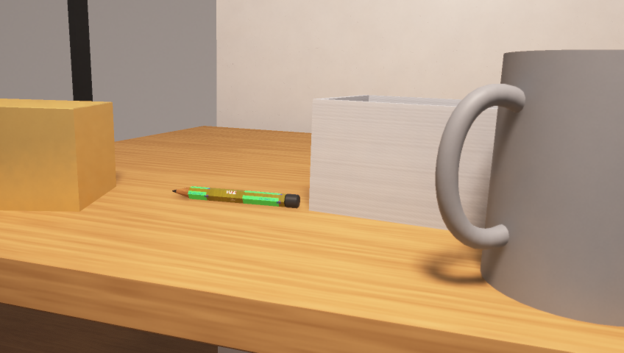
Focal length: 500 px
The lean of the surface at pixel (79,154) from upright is 0 deg.
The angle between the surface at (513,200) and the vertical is 0 deg.
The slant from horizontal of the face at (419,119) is 90 deg.
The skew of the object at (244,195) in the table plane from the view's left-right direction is 11 deg.
